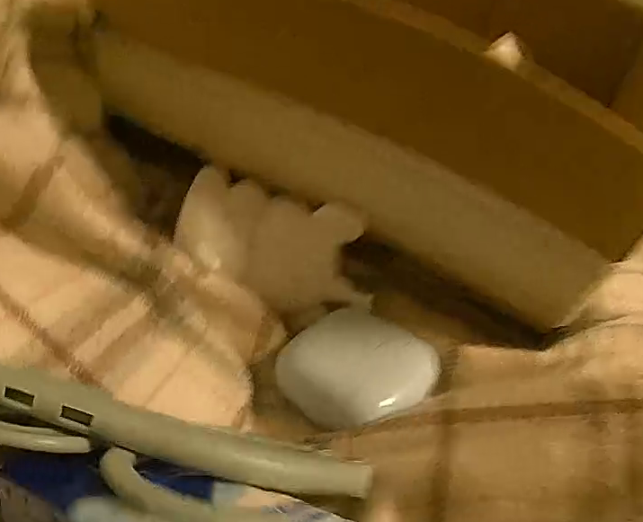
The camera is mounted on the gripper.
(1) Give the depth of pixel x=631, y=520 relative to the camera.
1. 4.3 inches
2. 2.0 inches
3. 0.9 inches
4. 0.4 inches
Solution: 1
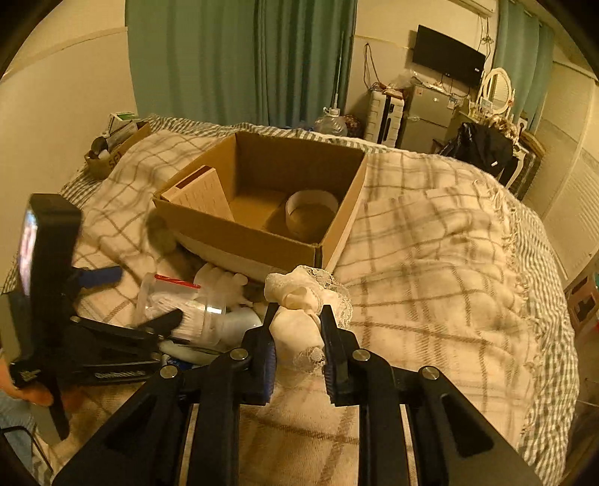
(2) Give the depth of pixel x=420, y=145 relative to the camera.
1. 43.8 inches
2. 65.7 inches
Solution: 2
